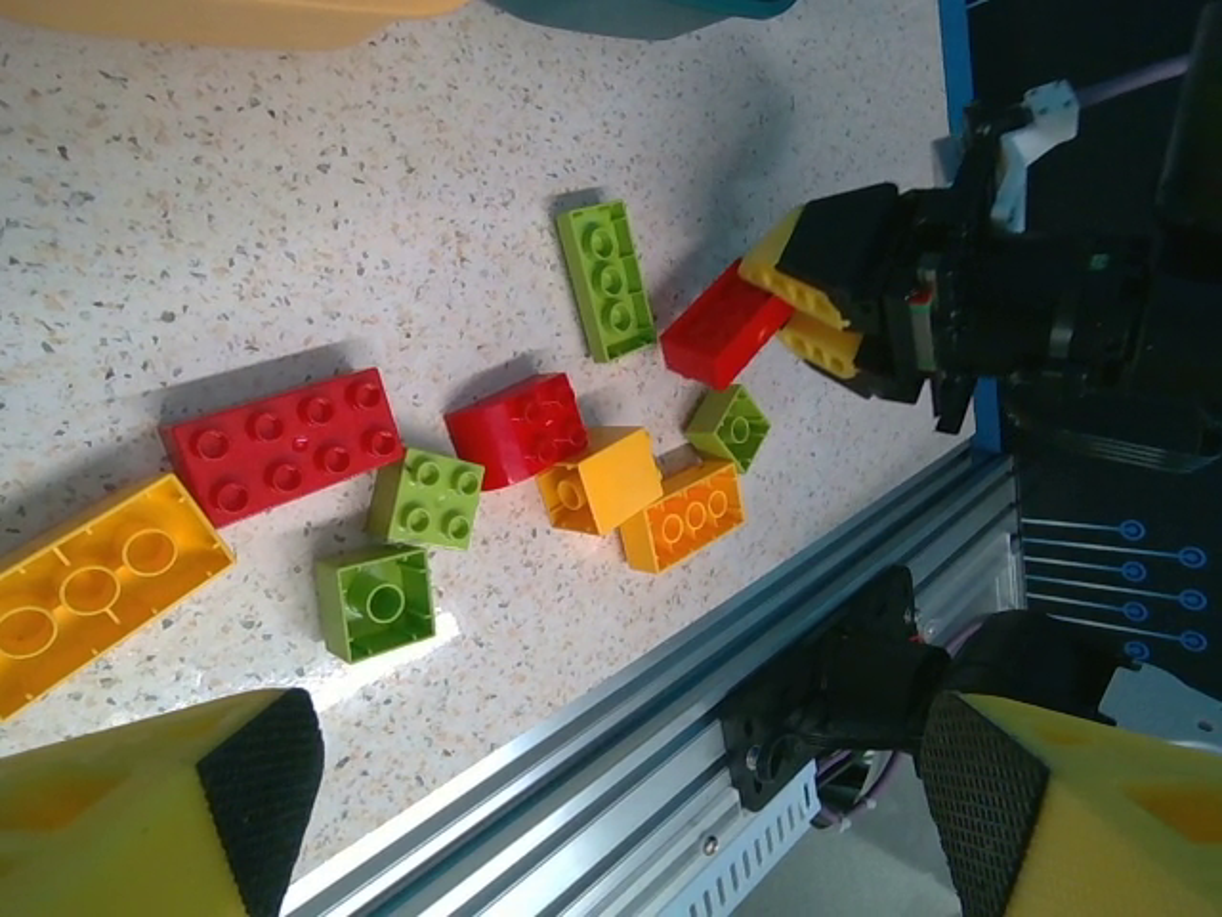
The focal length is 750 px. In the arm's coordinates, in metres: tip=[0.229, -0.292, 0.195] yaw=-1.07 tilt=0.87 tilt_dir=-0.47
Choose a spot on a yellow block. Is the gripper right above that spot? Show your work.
Yellow block: pixel (125, 562)
Where the gripper would land: (230, 568)
Offset right in the picture ≈ -0.025 m
Offset up in the picture ≈ 0.004 m
Picture right, in the arm's axes = (cos(yaw), sin(yaw)) = (cos(-1.07), sin(-1.07)) = (0.480, -0.877)
Picture up, in the arm's axes = (-sin(yaw), cos(yaw)) = (0.877, 0.480)
Move = offset right * picture right + offset up * picture up = -0.025 * (0.480, -0.877) + 0.004 * (0.877, 0.480) = (-0.008, 0.024) m
New position = tip + move = (0.229, -0.292) + (-0.008, 0.024) = (0.221, -0.268) m
Distance to move = sqrt((-0.008)^2 + 0.024^2) = 0.025 m
Lined up (within 0.02 m)? 0.025 >= 0.02, so no
